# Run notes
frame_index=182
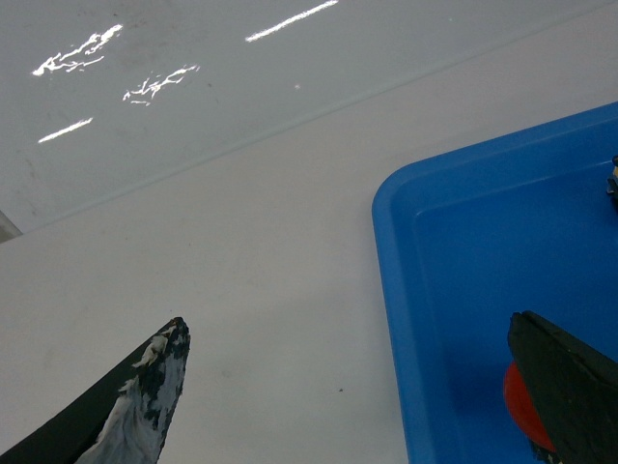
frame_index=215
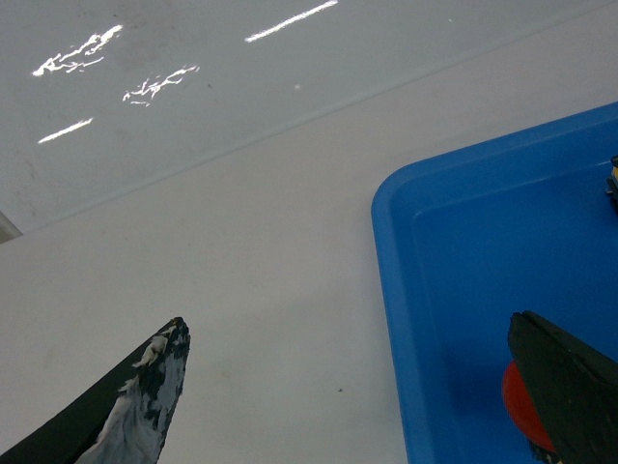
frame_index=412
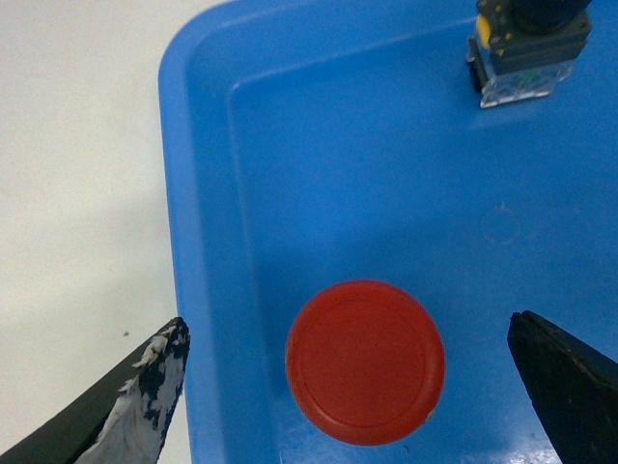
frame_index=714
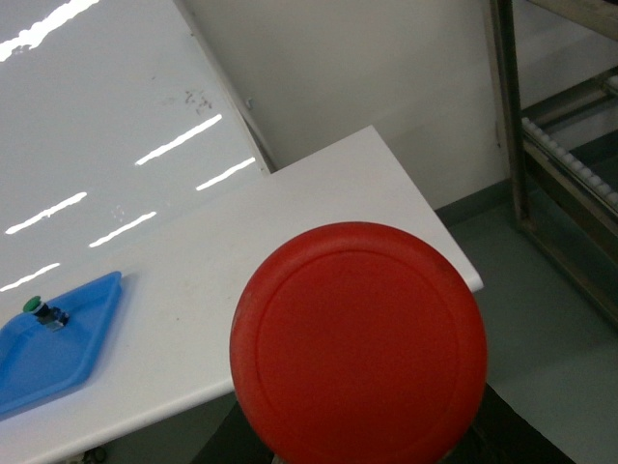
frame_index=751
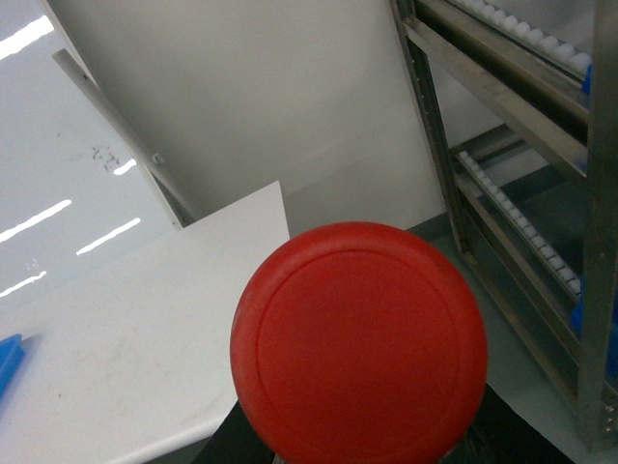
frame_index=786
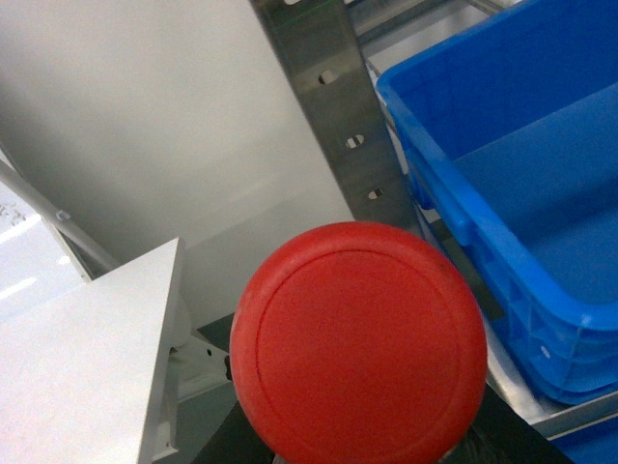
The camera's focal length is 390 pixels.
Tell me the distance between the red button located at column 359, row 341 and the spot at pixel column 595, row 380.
29.9 centimeters

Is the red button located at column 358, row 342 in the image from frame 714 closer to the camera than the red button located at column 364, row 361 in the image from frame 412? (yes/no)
yes

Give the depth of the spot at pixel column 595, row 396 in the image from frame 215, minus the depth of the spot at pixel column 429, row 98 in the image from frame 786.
-37.6 centimeters

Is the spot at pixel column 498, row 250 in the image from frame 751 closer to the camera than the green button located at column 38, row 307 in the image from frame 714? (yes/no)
no

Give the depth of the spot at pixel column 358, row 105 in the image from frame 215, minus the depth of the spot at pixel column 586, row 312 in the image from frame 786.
17.3 centimeters

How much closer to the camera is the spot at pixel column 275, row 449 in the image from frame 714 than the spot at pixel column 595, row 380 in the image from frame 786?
21.3 centimeters

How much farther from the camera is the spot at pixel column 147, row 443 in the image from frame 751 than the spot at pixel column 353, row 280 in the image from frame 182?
20.4 centimeters

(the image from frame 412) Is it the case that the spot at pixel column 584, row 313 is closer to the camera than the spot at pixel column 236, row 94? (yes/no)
yes

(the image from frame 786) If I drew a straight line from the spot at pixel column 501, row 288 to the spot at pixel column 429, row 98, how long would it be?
25.0 centimeters

